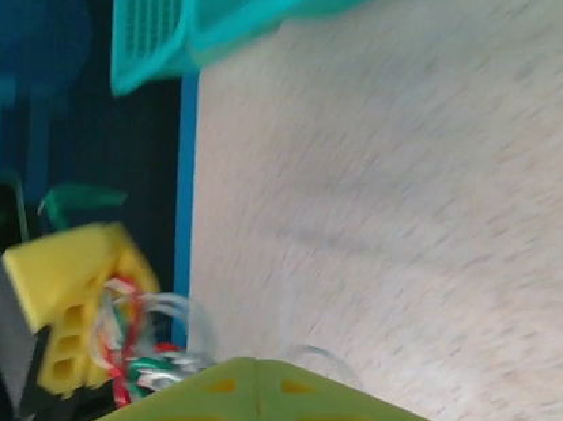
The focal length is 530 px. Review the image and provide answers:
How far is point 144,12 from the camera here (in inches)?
24.17

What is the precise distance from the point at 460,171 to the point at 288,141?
0.626ft

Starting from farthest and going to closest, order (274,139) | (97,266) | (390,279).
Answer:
(274,139) → (390,279) → (97,266)

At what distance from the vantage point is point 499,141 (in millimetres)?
281

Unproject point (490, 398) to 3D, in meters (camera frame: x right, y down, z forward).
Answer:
(0.108, 0.098, 0.285)

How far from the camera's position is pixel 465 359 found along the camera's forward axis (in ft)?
0.981

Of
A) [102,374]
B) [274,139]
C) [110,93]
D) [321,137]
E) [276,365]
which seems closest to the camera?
[276,365]

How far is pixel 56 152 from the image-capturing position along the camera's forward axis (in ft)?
2.184

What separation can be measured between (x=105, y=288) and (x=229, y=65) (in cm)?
43.4

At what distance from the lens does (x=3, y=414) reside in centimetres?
20.0

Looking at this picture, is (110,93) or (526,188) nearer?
(526,188)

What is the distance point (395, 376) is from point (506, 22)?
22.0 centimetres

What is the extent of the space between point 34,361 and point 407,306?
228mm

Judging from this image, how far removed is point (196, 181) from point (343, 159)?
0.303 meters

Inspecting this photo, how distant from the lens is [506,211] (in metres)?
0.277

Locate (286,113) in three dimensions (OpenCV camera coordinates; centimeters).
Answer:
(0.4, -8.6, 47.0)

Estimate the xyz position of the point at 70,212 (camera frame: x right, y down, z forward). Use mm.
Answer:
(-92, 1, 226)

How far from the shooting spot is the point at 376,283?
1.196ft

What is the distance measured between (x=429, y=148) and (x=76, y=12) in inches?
21.22

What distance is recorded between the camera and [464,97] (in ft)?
0.986

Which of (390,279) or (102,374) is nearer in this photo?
(102,374)

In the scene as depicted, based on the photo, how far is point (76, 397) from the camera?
0.663 ft

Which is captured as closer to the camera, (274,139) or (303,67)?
(303,67)
